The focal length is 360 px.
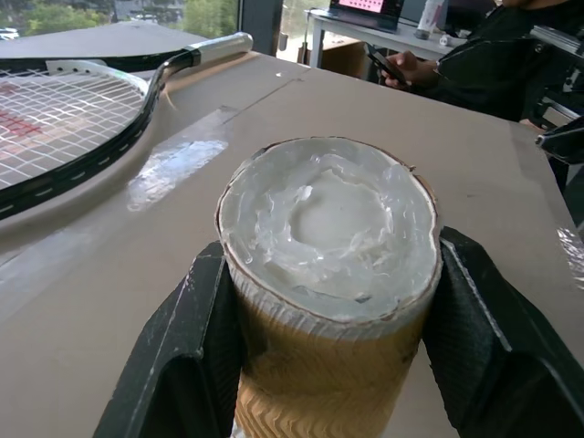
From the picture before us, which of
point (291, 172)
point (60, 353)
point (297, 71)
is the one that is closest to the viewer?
point (291, 172)

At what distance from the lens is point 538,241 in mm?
308

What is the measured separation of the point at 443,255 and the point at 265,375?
0.151ft

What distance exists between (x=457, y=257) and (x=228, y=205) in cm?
4.9

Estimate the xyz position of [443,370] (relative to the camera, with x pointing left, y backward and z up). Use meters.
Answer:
(-0.031, -0.071, -0.030)

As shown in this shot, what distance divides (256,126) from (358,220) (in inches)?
14.38

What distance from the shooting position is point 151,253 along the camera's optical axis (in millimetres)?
249

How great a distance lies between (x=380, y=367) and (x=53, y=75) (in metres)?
0.520

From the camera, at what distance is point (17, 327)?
0.189 meters

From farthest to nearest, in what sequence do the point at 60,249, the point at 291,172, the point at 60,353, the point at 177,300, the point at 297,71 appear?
the point at 297,71
the point at 60,249
the point at 60,353
the point at 291,172
the point at 177,300

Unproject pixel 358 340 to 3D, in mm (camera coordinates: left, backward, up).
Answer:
(-12, -63, -21)

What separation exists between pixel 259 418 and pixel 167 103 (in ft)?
1.431

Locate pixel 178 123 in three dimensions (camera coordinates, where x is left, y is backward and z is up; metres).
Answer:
(0.127, -0.405, 0.110)

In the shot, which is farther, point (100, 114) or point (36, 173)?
point (100, 114)

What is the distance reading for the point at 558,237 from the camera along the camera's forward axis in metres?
0.314

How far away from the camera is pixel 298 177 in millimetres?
89

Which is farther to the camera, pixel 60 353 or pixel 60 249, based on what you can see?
pixel 60 249

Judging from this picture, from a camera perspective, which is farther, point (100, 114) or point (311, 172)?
point (100, 114)

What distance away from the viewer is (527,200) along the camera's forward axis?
368 millimetres

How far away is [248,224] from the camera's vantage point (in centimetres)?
7.7

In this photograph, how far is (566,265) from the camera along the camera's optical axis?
283mm

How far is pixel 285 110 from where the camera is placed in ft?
1.550

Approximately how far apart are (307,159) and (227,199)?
0.080 ft
